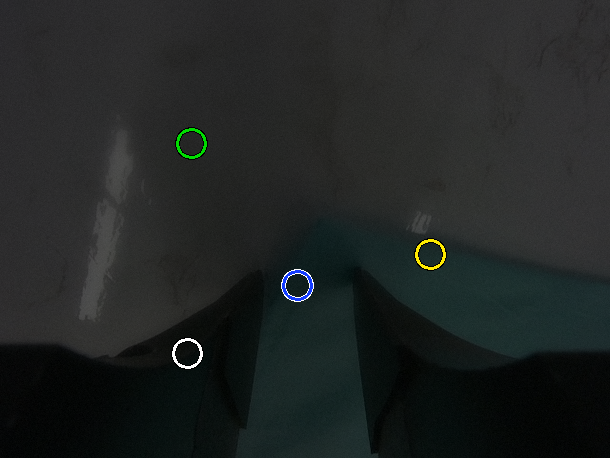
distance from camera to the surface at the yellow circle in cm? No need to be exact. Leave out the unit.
17
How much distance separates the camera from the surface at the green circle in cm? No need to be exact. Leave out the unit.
13
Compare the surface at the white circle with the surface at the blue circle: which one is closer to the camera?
surface at the white circle
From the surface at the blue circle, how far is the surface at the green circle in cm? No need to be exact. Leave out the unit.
7
